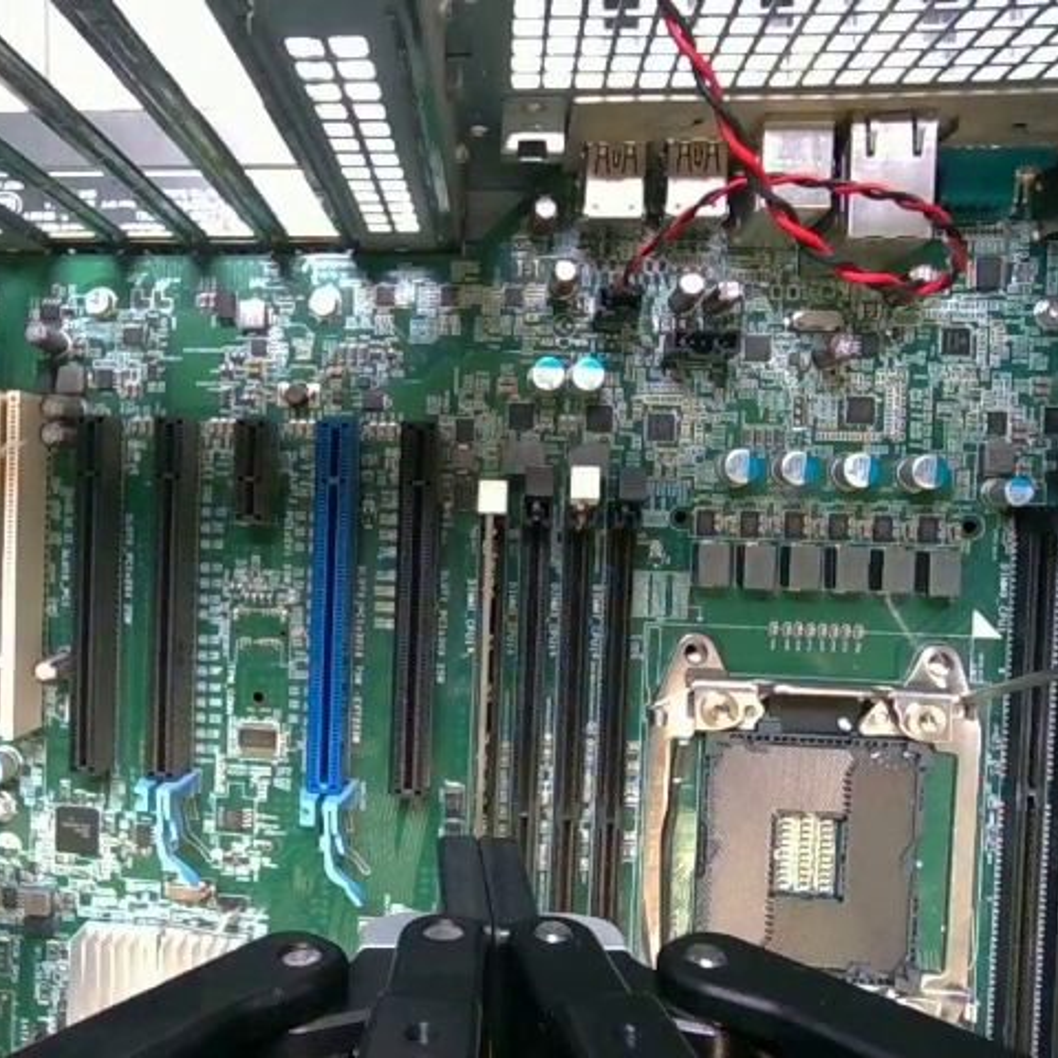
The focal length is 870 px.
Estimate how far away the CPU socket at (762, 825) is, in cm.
20.1
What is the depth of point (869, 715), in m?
0.20
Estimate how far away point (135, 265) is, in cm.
22.2
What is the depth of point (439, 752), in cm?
21.6
